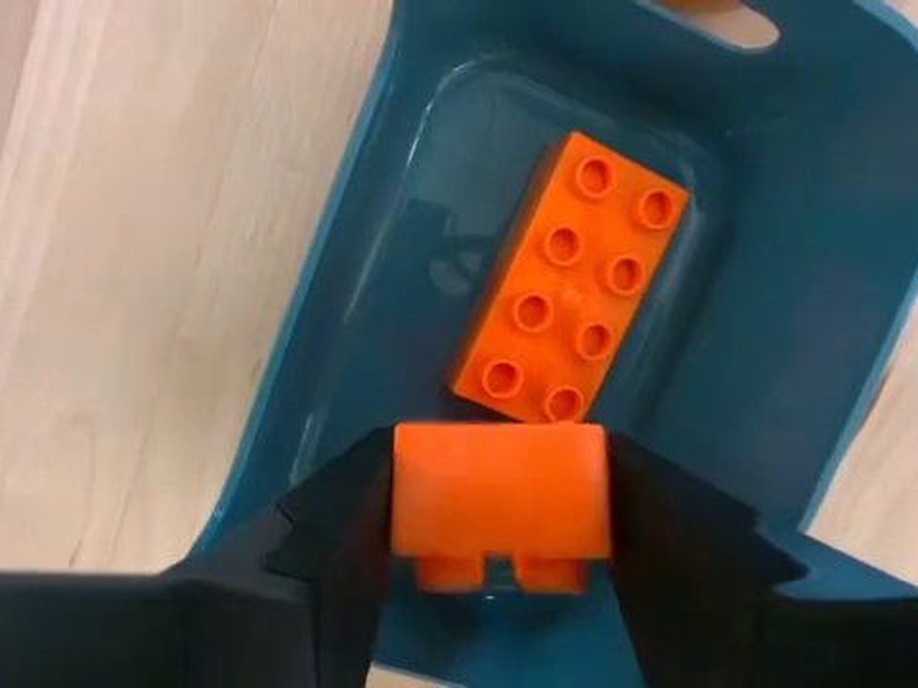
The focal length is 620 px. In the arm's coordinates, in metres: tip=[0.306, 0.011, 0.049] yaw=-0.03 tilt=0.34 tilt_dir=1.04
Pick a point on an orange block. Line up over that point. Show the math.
Orange block: at (503, 501)
Spot straight below the gripper: (498, 457)
Gap right in the picture: about -0.004 m
Gap up in the picture: about -0.002 m
Picture right, in the arm's axes = (cos(yaw), sin(yaw)) = (cos(-0.03), sin(-0.03)) = (1.000, -0.030)
Picture up, in the arm's axes = (-sin(yaw), cos(yaw)) = (0.030, 1.000)
Move = gap right * picture right + gap up * picture up = -0.004 * (1.000, -0.030) + (-0.002) * (0.030, 1.000) = (-0.004, -0.002) m
Goal = tip + move = (0.306, 0.011) + (-0.004, -0.002) = (0.302, 0.009) m
Length of the move = sqrt((-0.004)^2 + (-0.002)^2) = 0.004 m
Lined up already (within 0.02 m)? 0.004 < 0.02, so yes
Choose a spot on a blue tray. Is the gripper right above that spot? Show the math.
Blue tray: at (896, 287)
Spot straight below the gripper: (498, 457)
Gap right in the picture: about 0.073 m
Gap up in the picture: about 0.030 m
Picture right, in the arm's axes = (cos(yaw), sin(yaw)) = (cos(-0.03), sin(-0.03)) = (1.000, -0.030)
Picture up, in the arm's axes = (-sin(yaw), cos(yaw)) = (0.030, 1.000)
Move = gap right * picture right + gap up * picture up = 0.073 * (1.000, -0.030) + 0.030 * (0.030, 1.000) = (0.074, 0.028) m
Goal = tip + move = (0.306, 0.011) + (0.074, 0.028) = (0.380, 0.039) m
Length of the move = sqrt(0.074^2 + 0.028^2) = 0.079 m
Lined up (within 0.02 m)? 0.079 >= 0.02, so no
